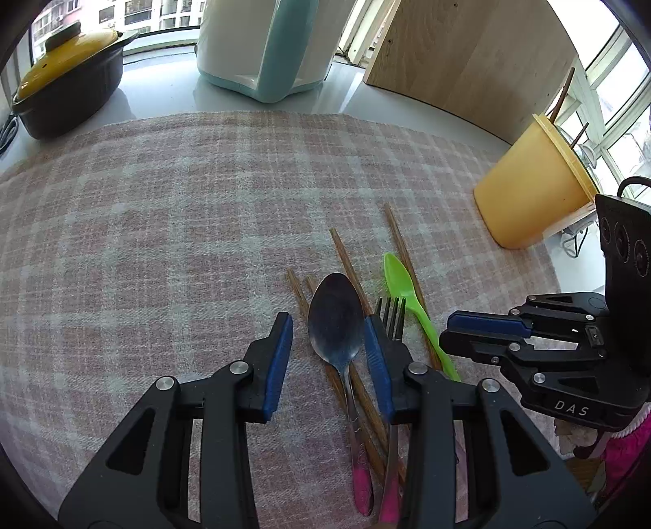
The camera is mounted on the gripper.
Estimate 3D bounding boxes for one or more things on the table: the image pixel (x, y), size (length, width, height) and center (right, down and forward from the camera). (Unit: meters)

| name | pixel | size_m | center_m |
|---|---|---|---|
| metal spoon | [335, 321] | [0.181, 0.029, 0.022] | [0.016, 0.094, 0.115] |

